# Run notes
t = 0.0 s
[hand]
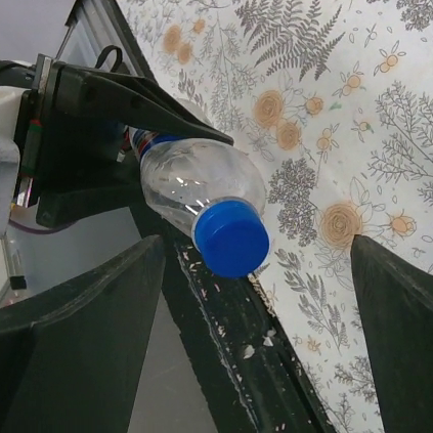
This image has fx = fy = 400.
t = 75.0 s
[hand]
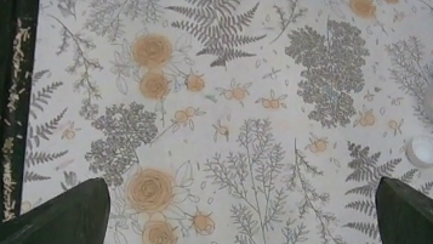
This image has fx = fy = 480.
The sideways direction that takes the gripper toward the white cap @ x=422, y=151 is right.
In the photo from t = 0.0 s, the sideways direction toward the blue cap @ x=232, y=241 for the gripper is left.
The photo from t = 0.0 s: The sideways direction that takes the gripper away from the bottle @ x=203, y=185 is right.
